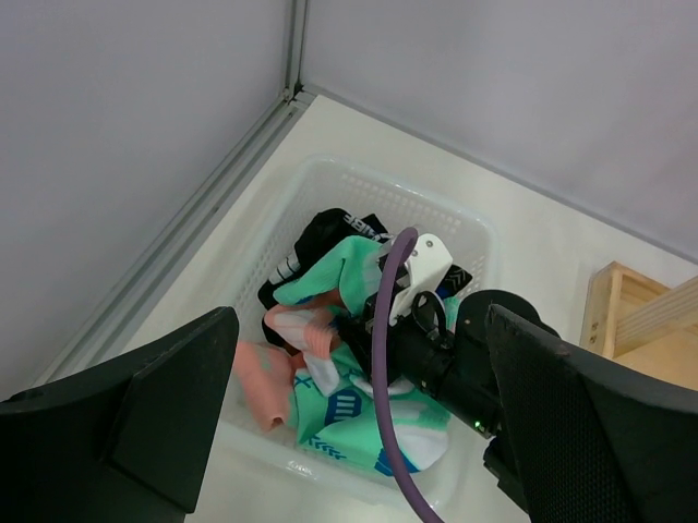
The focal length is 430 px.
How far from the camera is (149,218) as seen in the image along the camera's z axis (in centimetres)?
55.8

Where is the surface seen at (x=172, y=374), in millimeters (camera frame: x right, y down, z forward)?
(-44, 27, 101)

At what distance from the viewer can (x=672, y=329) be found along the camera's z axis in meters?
0.473

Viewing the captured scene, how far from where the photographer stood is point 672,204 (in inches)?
27.10

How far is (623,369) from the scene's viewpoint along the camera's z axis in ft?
0.292

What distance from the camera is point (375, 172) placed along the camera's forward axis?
0.539 meters

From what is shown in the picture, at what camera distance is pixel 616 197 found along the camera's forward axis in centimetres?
71.9

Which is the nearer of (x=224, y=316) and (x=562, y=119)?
(x=224, y=316)

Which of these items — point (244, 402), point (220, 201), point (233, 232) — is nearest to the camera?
point (244, 402)

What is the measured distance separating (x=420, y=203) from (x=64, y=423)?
499 millimetres

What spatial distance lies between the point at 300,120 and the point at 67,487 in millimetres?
703

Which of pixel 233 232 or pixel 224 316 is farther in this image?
pixel 233 232

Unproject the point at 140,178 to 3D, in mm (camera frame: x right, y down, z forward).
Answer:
(-254, -100, 502)

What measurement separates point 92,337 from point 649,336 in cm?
65.9

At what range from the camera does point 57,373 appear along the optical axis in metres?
0.474

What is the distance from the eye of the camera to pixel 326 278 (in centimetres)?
41.7

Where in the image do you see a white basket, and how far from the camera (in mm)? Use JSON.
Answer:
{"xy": [328, 180], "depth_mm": 546}

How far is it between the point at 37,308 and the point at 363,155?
1.598 feet
